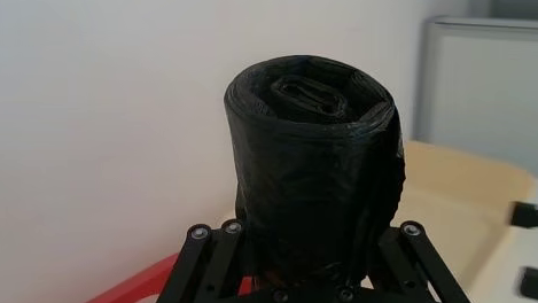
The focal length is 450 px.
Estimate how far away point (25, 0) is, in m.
0.33
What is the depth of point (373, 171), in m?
0.12
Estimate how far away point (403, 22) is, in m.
0.76
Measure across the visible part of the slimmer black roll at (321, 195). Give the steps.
Real size ≈ 7.0 cm
Edge pixels: (306, 56), (330, 277)
Size in the image = √((330 − 306)² + (277 − 56)²) = 222 px
